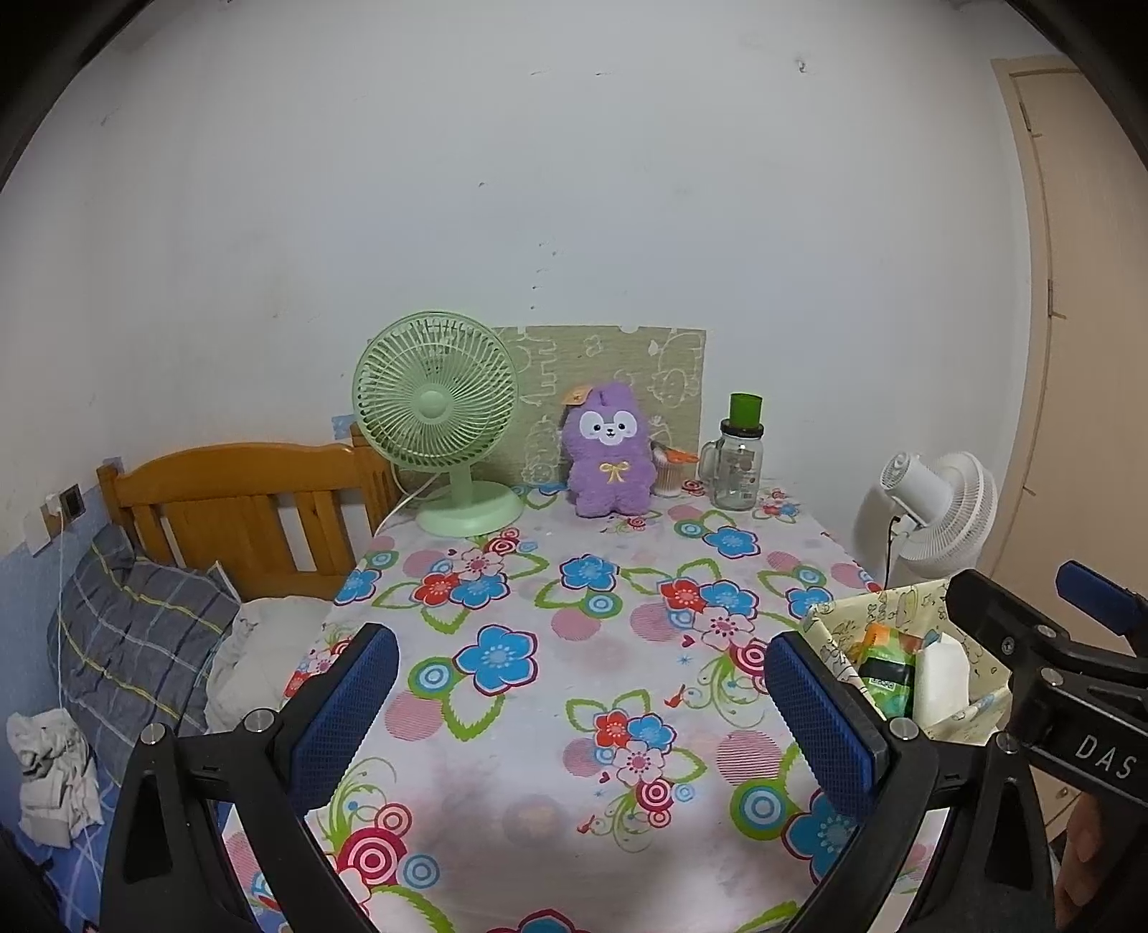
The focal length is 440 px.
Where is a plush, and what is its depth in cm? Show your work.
Position in the image: (603, 432)
Opposite edges: (569, 456), (650, 445)
Apparent span = √((650 - 569)² + (456 - 445)²) = 82 px
True span ≈ 13.0 cm
Distance = focal length · true span / apparent span = 440 · 13.0 / 82 = 69.8 cm
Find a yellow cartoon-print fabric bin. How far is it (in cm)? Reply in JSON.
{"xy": [910, 610], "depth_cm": 33.5}
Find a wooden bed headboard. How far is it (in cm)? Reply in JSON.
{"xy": [217, 494], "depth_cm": 72.0}
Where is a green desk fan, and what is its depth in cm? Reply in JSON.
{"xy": [436, 380], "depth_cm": 49.8}
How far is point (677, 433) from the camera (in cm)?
79.5
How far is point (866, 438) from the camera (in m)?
0.82
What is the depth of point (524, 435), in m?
0.77
